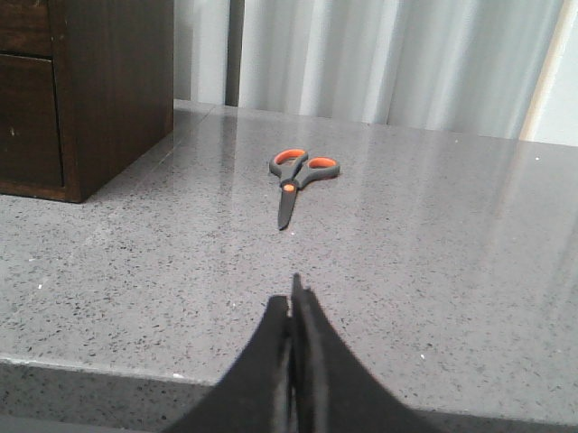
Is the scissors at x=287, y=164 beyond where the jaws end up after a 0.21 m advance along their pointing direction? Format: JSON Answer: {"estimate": true}
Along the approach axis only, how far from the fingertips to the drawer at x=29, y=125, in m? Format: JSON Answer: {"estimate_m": 0.241}
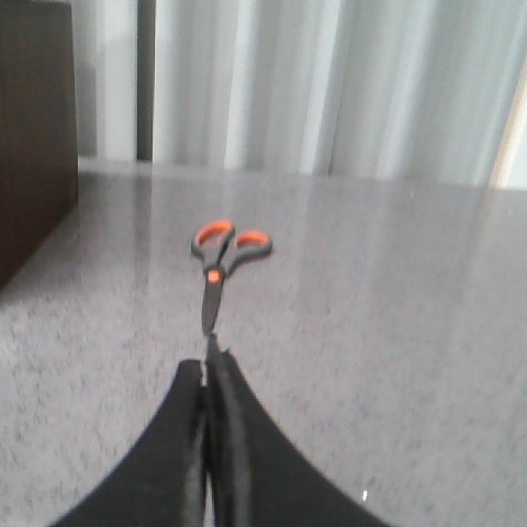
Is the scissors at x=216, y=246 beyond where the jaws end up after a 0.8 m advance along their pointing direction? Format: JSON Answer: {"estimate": false}
